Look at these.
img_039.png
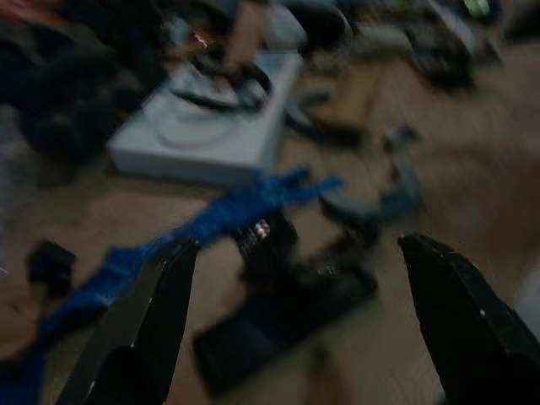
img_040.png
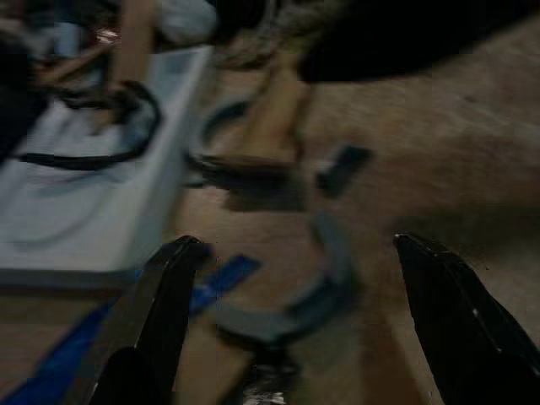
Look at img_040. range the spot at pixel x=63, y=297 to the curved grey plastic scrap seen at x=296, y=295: 10.4 centimetres
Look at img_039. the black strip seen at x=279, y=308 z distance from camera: 14.9 centimetres
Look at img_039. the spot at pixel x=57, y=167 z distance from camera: 23.6 centimetres
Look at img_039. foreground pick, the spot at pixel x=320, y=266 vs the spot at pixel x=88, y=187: the spot at pixel x=320, y=266
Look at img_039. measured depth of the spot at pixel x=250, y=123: 24.2 centimetres
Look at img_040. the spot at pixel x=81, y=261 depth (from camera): 14.0 centimetres
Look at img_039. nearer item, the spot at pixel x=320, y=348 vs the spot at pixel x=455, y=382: the spot at pixel x=455, y=382
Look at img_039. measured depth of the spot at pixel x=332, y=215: 19.8 centimetres
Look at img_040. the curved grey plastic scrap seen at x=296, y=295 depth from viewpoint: 12.5 centimetres
